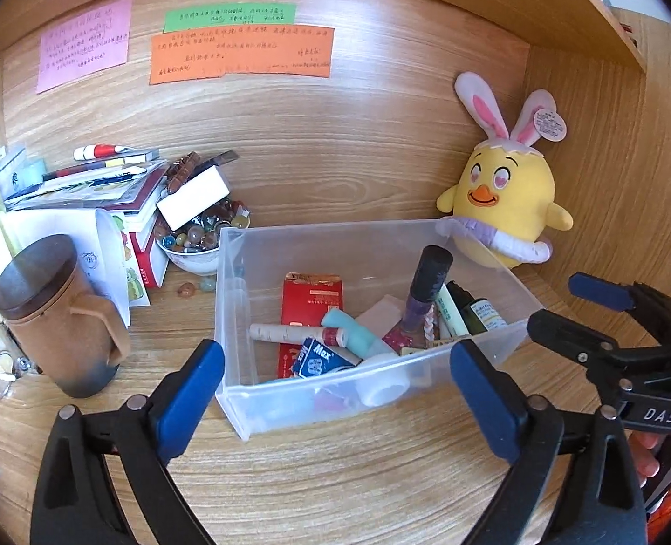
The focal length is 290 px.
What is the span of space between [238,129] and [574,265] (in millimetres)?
485

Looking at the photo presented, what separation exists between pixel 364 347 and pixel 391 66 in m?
0.32

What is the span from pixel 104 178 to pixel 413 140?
37.5 centimetres

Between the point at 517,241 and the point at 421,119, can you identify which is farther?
the point at 421,119

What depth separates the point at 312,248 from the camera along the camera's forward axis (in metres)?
0.28

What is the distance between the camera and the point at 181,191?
245 millimetres

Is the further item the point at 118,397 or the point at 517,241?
the point at 517,241

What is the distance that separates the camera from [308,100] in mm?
291

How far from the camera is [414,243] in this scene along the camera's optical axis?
0.32 metres

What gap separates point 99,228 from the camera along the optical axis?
0.538ft

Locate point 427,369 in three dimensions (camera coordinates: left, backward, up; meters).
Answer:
(-0.062, -0.178, -0.066)

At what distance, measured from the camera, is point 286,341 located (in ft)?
0.73

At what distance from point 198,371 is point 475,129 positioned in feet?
1.51

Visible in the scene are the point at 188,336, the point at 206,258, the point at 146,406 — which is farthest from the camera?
the point at 206,258

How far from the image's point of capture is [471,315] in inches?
9.64

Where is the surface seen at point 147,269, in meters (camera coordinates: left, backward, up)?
(0.192, -0.247, 0.001)

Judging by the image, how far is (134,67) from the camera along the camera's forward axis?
0.20 meters

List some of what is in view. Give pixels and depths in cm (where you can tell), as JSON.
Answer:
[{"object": "flat red packet", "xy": [310, 297], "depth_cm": 25.8}, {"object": "white box", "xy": [194, 196], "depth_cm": 25.2}, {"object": "blue Max staple box", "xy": [317, 357], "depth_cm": 19.2}, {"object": "teal tube", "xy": [352, 330], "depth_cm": 22.9}, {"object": "wooden desk", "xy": [338, 488], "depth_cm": 15.5}, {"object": "red band", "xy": [329, 336]}]
